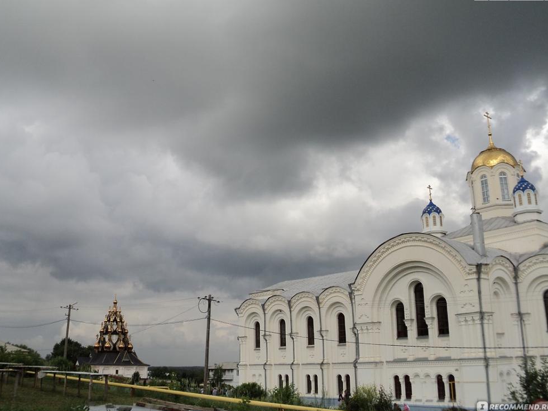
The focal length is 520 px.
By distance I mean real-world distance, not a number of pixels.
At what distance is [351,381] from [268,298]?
31.8 ft

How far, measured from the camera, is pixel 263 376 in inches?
1520

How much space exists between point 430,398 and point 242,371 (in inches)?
678

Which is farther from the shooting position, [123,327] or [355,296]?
[123,327]

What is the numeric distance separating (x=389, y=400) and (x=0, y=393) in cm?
1620

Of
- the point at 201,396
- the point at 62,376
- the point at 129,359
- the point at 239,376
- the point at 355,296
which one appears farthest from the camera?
the point at 129,359

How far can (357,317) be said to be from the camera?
104 ft

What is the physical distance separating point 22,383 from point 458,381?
19.9 metres

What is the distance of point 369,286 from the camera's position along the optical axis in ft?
102

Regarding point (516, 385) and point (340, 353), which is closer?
point (516, 385)

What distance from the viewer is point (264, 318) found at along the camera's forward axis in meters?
39.4

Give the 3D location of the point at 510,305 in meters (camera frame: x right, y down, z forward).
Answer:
(12.38, 5.22, 27.35)

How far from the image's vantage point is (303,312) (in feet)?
121

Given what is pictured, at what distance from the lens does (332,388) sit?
33.4 meters

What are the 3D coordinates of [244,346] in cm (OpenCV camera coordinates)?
(-234, 1105, 4104)

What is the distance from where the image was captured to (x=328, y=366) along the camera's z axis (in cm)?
3393

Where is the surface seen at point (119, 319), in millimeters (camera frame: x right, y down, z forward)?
(-18613, 13807, 63013)

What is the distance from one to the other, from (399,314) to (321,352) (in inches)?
273

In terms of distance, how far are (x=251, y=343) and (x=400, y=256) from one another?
16136 mm

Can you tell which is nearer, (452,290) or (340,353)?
(452,290)

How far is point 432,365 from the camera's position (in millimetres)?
27437

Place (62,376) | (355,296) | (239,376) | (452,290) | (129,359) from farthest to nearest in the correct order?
1. (129,359)
2. (239,376)
3. (355,296)
4. (452,290)
5. (62,376)

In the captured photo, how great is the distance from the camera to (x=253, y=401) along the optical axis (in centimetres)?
1491
